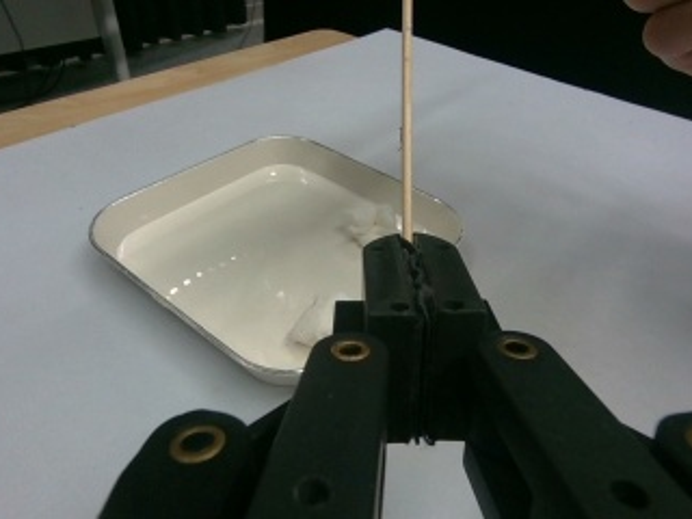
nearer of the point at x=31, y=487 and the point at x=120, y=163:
the point at x=31, y=487
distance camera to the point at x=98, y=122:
350 mm
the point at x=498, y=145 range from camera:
369 mm
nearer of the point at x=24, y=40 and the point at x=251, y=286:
the point at x=251, y=286
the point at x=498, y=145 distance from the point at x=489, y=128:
31 mm
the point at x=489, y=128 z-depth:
392 mm
